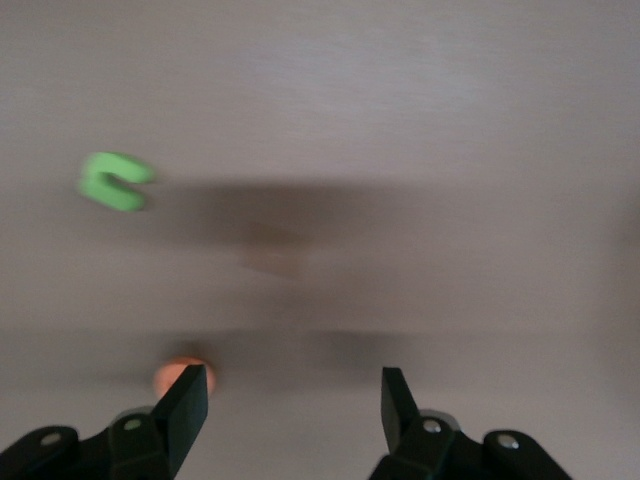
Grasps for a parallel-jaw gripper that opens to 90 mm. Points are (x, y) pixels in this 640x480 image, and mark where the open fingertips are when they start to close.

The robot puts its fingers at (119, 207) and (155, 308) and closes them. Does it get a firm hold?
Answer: No

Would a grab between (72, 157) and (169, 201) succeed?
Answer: Yes

